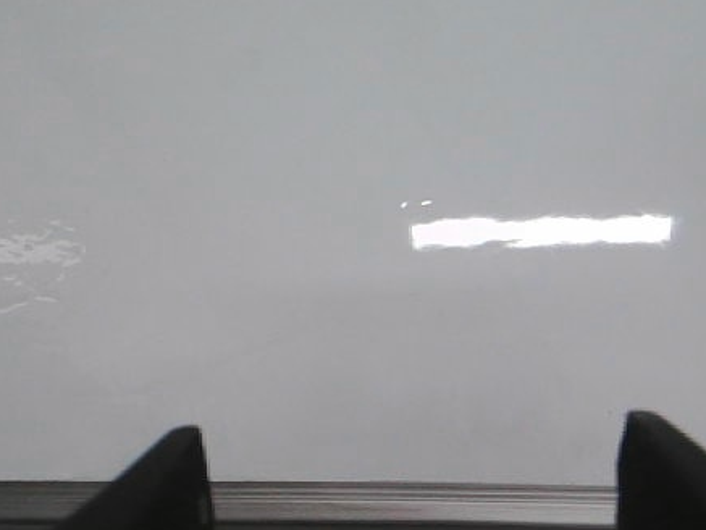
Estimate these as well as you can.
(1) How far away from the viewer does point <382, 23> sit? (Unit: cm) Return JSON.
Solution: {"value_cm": 36.0}
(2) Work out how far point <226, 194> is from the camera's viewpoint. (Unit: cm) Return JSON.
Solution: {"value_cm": 37.6}
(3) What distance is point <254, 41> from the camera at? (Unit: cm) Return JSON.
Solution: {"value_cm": 37.1}
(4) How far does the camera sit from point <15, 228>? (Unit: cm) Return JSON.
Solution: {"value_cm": 39.6}
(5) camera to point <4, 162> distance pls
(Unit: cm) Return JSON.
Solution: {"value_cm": 39.6}
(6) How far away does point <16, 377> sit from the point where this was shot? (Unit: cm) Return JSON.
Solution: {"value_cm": 39.7}
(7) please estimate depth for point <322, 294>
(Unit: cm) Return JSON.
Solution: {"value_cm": 37.0}
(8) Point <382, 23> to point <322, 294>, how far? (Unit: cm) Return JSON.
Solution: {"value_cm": 12.7}
